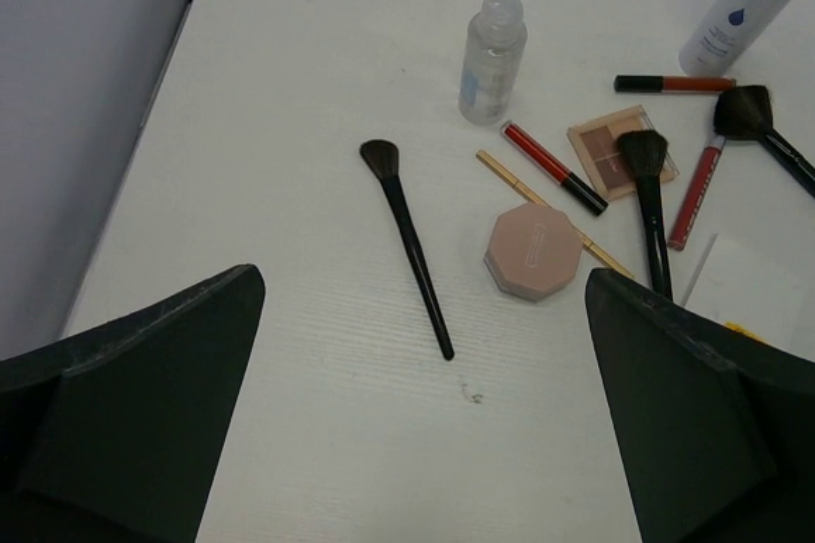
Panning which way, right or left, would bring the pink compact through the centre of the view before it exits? right
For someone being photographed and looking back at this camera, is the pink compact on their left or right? left
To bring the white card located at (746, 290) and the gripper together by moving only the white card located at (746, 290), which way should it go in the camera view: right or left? left
